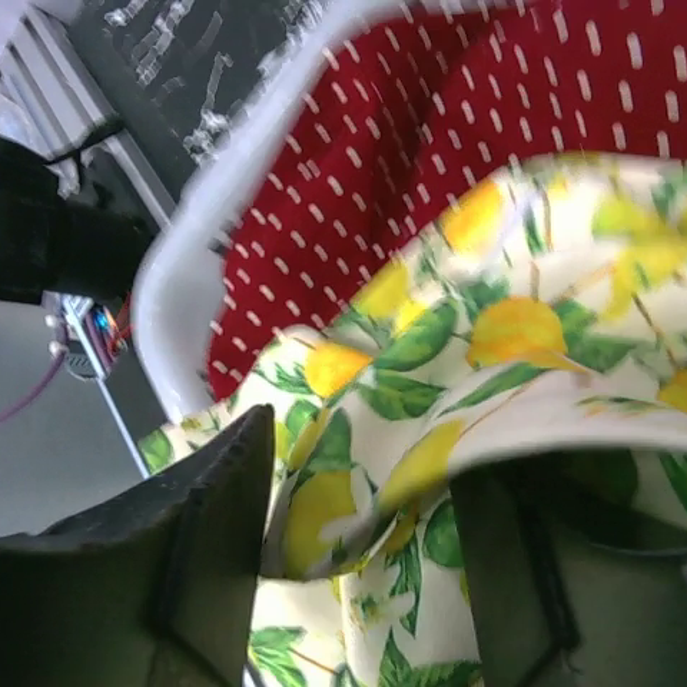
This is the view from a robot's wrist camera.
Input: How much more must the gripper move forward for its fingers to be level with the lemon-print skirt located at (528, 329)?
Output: 0.6cm
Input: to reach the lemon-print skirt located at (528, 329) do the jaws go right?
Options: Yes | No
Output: Yes
